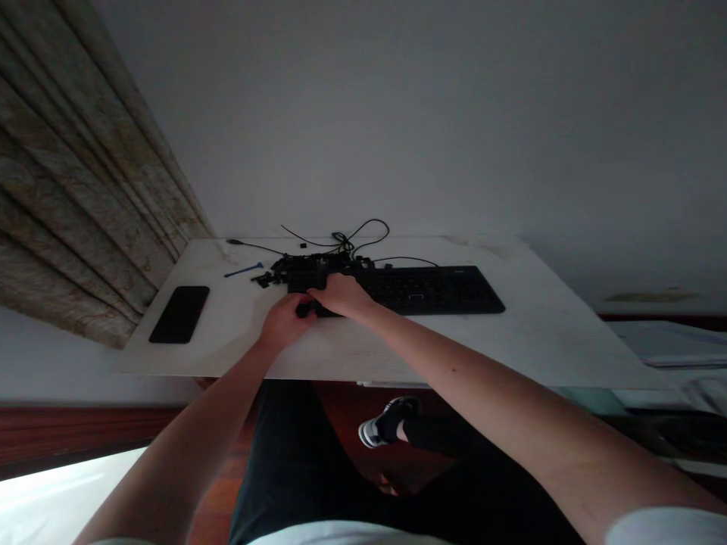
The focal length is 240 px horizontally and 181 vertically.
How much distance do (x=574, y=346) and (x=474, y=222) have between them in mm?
390

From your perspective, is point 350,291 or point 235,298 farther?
point 235,298

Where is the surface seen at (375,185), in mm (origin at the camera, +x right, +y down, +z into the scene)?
(24, -294, 634)

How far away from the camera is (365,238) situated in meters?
0.620

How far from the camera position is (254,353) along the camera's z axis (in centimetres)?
34.2

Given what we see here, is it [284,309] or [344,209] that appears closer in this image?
[284,309]

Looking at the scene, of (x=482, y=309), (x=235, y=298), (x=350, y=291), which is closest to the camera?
(x=350, y=291)

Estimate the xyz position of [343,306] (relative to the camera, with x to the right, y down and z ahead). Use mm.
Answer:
(-29, 65, 343)

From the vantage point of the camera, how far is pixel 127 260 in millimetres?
323

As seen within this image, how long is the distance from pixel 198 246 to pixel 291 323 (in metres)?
0.401

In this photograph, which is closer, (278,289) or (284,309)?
(284,309)

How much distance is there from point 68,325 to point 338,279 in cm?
41.4

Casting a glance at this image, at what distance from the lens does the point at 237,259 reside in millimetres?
524

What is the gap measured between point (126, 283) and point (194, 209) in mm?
265

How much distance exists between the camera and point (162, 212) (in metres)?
0.391

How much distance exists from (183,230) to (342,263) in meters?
0.422

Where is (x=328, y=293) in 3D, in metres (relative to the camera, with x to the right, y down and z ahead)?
(-0.055, 0.045, 0.367)

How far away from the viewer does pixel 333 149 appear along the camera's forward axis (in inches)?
23.35

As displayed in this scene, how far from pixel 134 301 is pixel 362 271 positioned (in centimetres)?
48.0

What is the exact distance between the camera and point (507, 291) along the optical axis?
578 mm

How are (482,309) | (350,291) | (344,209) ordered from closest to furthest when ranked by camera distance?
(350,291), (482,309), (344,209)

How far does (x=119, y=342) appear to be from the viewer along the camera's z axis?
0.346 metres

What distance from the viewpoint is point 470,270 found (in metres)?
0.600
